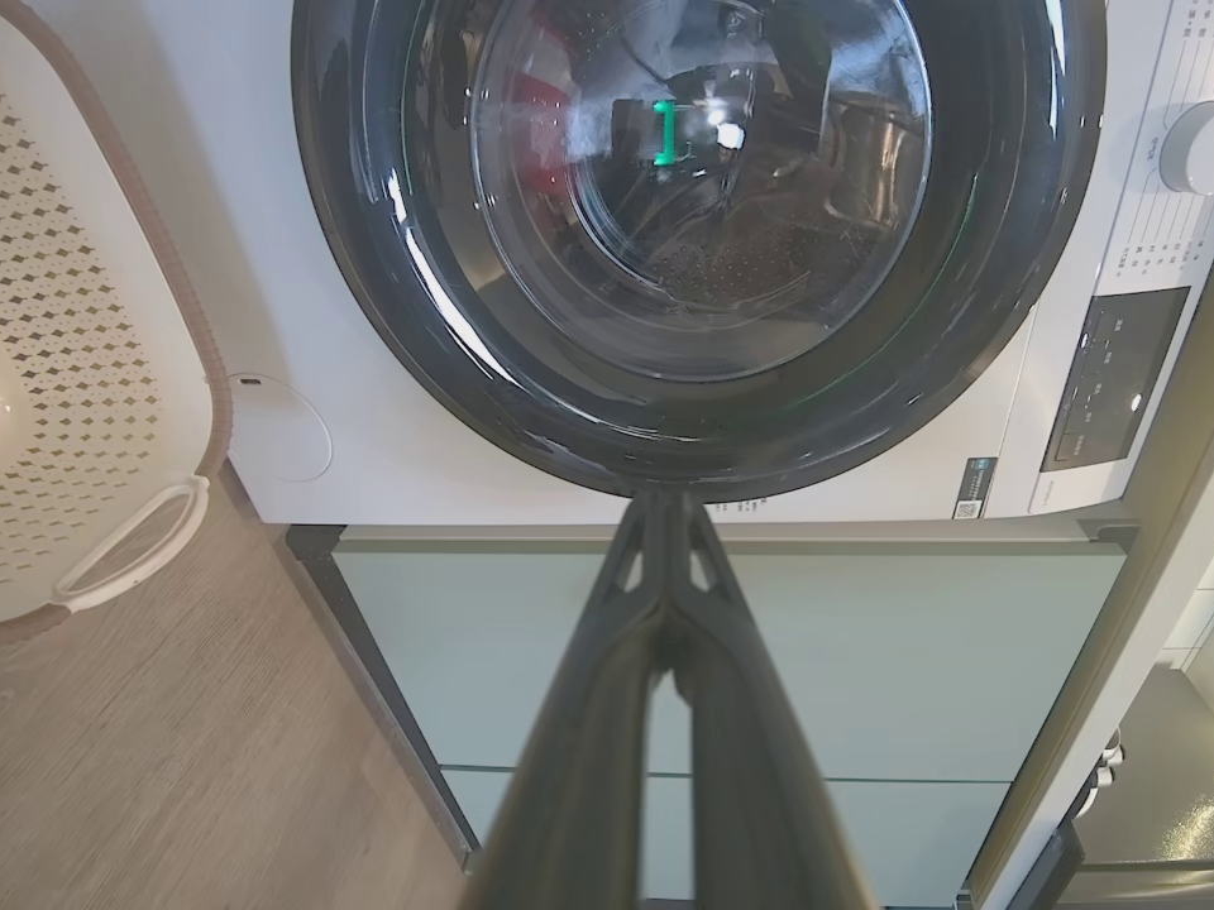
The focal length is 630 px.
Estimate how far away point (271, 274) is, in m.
0.467
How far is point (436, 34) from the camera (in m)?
0.358
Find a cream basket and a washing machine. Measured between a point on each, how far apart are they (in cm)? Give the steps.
Cream basket: at (55, 396), depth ≈ 40.5 cm
Washing machine: at (784, 235), depth ≈ 43.7 cm
Gap in the image plane ≈ 50.8 cm
Depth gap = 43.7 − 40.5 = 3.2 cm
Total distance = √(gap in the image plane² + depth gap²) = √(50.8² + 3.2²) = 50.9 cm
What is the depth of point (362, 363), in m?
0.501
